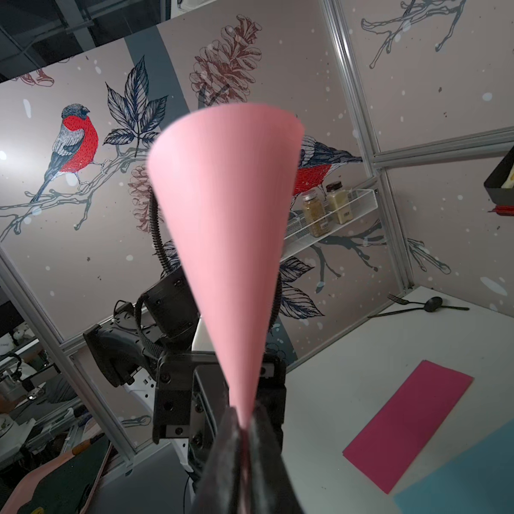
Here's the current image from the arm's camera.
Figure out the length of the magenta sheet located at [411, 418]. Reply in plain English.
It measures roughly 29.5 centimeters.
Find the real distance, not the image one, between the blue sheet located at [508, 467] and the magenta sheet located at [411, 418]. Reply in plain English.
I'd say 15.2 centimeters.
